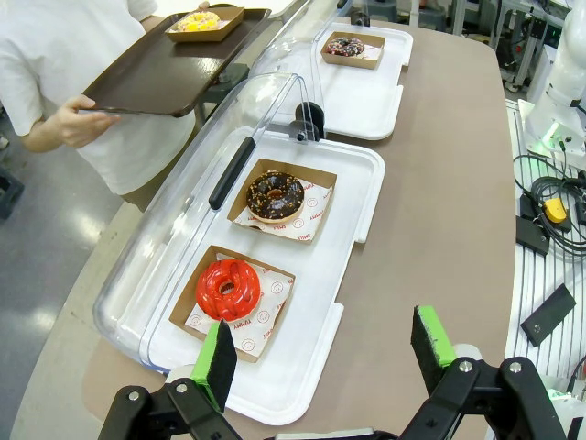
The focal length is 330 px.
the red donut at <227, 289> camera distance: 457 millimeters
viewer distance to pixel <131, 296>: 299 millimeters
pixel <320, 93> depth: 673 millimeters
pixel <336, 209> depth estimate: 525 millimeters
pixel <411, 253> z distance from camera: 481 millimeters
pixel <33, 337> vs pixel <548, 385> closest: pixel <548, 385>
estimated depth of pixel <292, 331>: 434 millimeters
